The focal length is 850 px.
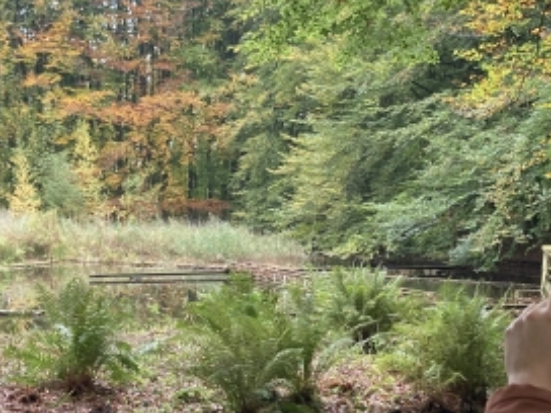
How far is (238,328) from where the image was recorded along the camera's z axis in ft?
22.2

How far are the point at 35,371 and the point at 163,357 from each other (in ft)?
5.49

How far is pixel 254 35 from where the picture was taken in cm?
527

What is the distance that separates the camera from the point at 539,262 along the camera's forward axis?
20.2 metres

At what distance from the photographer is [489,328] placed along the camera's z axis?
7.09 metres

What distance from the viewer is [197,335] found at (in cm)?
740

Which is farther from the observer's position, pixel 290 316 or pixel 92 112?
pixel 92 112

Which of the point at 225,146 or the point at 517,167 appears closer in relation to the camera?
the point at 517,167

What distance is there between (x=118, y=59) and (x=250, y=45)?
30.7 metres

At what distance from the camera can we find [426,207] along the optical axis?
18307mm

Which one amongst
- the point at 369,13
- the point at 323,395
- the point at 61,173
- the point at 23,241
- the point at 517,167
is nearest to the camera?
the point at 369,13

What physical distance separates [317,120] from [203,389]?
16387 millimetres

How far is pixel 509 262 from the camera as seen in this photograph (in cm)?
2021

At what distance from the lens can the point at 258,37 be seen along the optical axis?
5153mm

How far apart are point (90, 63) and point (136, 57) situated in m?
1.87

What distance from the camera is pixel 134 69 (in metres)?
35.2

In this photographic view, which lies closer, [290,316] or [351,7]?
[351,7]

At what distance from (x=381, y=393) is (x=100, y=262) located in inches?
565

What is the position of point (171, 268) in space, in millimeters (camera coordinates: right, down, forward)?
(-2373, 1443, 20184)

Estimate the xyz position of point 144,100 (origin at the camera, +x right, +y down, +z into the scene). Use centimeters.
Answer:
(-491, -405, 3371)

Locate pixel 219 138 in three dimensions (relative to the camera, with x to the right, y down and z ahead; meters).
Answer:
(-2.07, -2.59, 33.41)

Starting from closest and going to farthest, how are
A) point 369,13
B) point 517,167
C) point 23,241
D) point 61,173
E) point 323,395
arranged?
point 369,13 → point 323,395 → point 517,167 → point 23,241 → point 61,173

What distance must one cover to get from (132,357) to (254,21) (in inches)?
987
